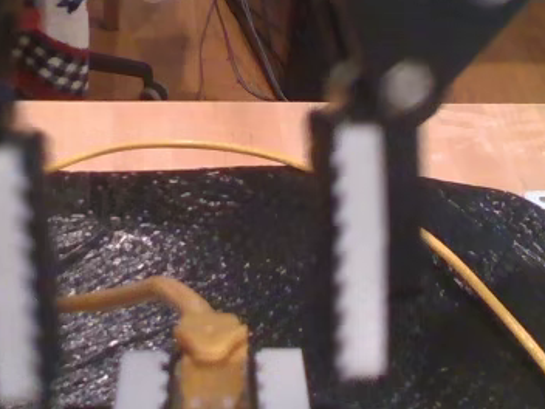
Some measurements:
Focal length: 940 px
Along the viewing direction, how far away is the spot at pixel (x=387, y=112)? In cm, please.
13.7cm
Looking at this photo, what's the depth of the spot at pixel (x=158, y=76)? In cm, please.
188.8cm
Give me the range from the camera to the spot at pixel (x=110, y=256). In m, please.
0.491m
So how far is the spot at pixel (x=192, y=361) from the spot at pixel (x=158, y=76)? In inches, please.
70.7in
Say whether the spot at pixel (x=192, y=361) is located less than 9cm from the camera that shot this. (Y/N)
N
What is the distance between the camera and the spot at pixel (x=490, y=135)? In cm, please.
73.6cm
